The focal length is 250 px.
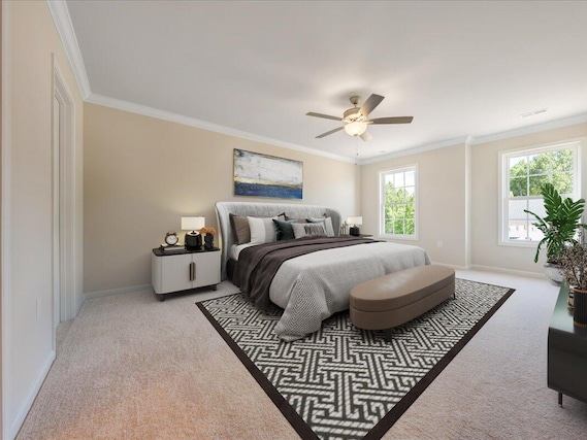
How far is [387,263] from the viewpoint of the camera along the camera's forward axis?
2918mm

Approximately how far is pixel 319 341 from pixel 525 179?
189 inches

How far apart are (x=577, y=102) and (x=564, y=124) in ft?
2.56

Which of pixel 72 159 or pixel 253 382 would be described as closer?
pixel 253 382

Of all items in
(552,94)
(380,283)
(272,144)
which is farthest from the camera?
(272,144)

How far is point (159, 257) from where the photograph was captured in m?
3.16

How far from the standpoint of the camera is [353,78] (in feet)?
8.88

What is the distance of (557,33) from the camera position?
6.41 ft

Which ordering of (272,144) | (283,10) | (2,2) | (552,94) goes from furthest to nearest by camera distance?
(272,144) > (552,94) > (283,10) > (2,2)

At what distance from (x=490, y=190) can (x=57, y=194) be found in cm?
640

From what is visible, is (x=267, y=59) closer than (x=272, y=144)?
Yes

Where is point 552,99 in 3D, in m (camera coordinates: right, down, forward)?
(3.38, -1.57, 3.06)

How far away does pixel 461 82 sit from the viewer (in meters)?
2.73

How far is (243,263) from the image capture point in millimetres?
3363

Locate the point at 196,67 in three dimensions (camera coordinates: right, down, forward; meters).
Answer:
(-0.99, -1.58, 2.65)

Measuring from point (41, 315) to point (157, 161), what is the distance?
2.49 metres

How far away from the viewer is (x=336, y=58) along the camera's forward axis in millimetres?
2375

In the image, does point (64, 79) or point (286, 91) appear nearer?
point (64, 79)

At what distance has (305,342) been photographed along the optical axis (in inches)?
83.6

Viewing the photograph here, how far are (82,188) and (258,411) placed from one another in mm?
3286

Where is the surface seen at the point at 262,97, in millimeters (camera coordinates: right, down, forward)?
(-383, -1573, 3226)

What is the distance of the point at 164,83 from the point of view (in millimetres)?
3003

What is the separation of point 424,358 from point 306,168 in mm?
4277
